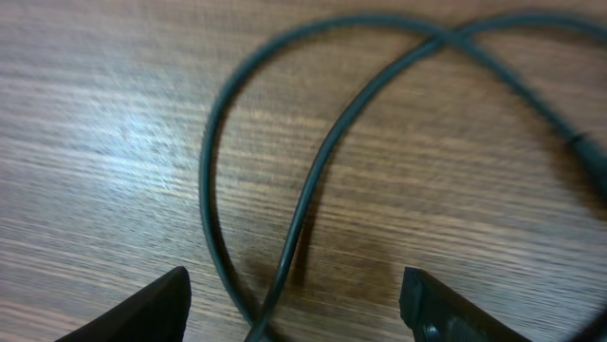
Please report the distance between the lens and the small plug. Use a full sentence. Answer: Seen from the camera, the small plug lies at a depth of 101 mm.
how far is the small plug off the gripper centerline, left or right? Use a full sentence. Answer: The lateral move that lines the hand up with the small plug is 96 mm to the right.
